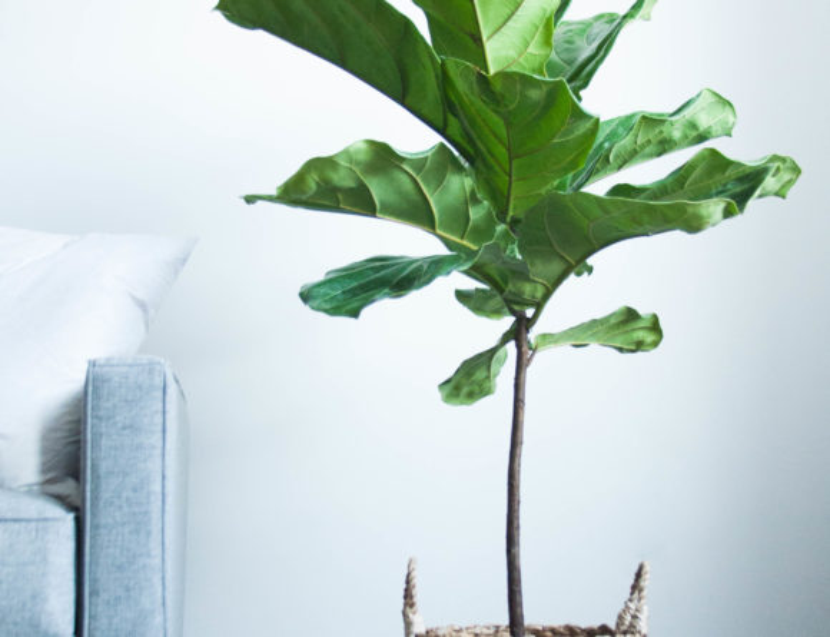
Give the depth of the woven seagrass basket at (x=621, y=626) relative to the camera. 1964 millimeters
